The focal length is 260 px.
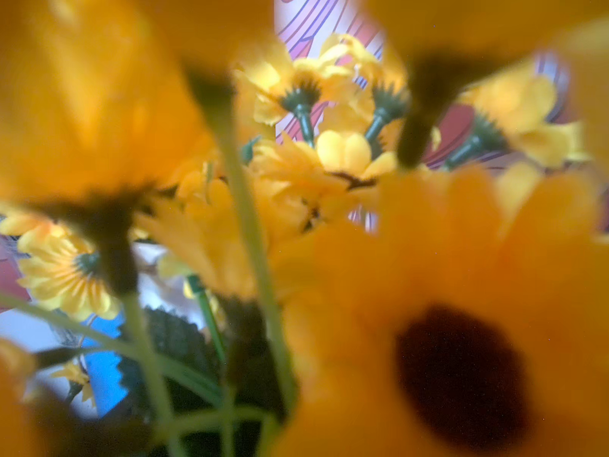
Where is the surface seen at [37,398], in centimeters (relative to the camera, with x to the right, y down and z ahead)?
(-5.9, 3.5, 5.7)

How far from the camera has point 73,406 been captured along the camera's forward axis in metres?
0.063

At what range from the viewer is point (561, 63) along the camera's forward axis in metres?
0.061

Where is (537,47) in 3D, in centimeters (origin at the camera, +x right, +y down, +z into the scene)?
(5.5, -4.0, 6.0)

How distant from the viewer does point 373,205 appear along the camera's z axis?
0.082 meters

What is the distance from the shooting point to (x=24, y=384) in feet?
0.183

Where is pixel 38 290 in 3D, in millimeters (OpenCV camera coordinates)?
(-166, 36, 159)

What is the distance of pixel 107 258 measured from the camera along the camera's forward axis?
0.231ft

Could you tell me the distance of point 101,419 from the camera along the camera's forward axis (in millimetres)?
67

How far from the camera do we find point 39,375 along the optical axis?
61 mm

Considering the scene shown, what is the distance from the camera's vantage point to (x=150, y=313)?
9.0cm

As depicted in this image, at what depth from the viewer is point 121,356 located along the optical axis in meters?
0.092
